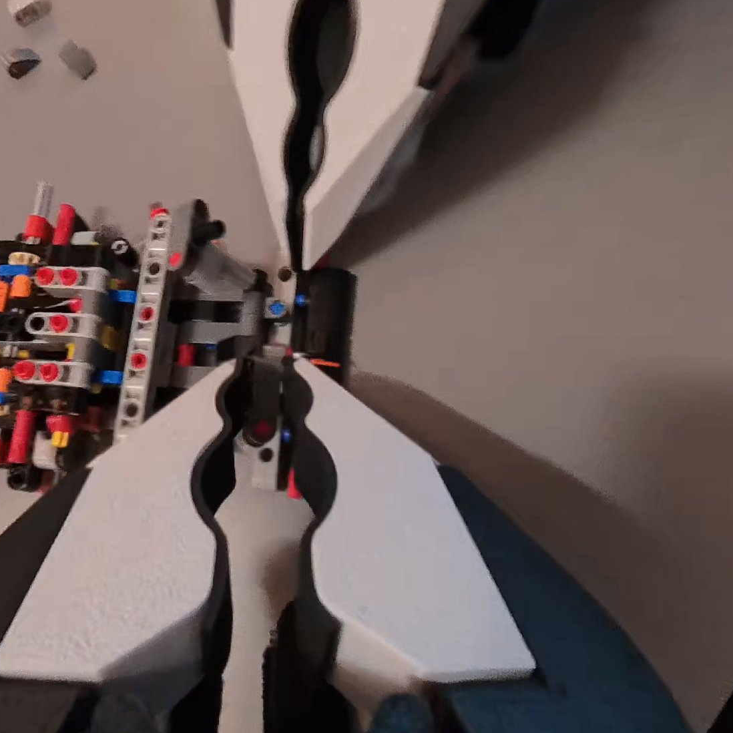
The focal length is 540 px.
the pale grey-beige table at (598, 228) camera depth ... 0.21 m.
range to the surface at (306, 121) ... 0.17 m.
the surface at (39, 22) camera depth ... 0.24 m.
